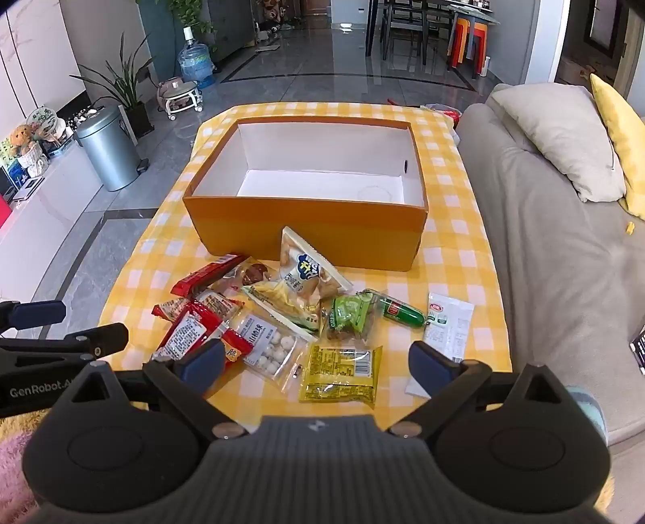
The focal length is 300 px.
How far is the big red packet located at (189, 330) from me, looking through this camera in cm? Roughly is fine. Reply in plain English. Somewhere near 31 centimeters.
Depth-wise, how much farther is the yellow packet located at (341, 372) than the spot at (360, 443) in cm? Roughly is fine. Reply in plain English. 26 centimeters farther.
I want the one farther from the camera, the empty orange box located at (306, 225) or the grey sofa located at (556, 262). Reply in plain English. The grey sofa is more distant.
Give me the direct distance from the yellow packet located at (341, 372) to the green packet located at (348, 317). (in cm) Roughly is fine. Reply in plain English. Around 6 centimeters.
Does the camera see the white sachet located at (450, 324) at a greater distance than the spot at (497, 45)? no
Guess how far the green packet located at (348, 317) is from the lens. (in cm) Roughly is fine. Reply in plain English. Close to 33 centimeters.
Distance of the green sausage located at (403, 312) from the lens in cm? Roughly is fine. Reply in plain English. 35 centimeters, roughly.
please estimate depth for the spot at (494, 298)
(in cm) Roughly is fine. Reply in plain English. Maybe 37 centimeters.
